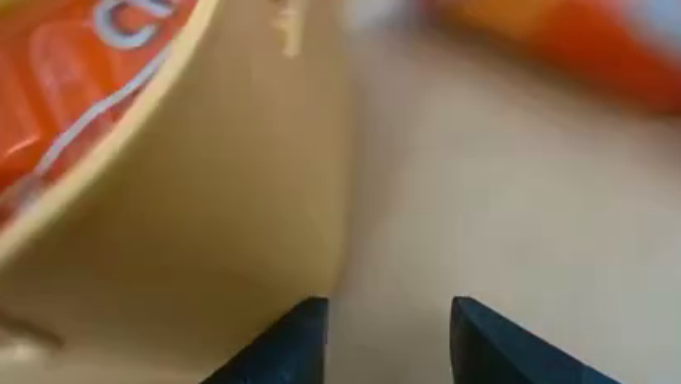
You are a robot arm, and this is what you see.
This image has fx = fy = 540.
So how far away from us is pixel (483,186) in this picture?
about 5.0 in

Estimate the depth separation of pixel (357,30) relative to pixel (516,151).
about 1.7 in

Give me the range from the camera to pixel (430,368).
about 4.2 in

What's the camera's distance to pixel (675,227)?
about 4.2 in

